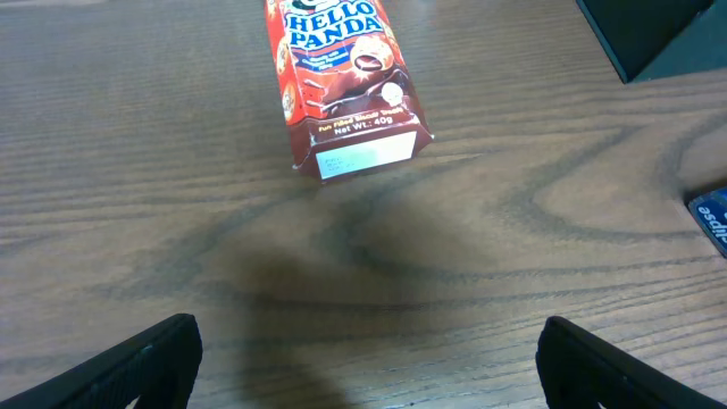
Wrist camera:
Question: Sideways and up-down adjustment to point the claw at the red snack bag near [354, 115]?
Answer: left 0.5 centimeters, up 2.9 centimeters

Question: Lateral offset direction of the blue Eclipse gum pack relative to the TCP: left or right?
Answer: right

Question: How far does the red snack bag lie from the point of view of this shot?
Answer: 19.1 centimeters

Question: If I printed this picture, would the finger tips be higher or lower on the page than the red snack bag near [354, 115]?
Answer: lower

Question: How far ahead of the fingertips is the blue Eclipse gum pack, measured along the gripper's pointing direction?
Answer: 12.1 centimeters

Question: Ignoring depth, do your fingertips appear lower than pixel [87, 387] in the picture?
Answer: no

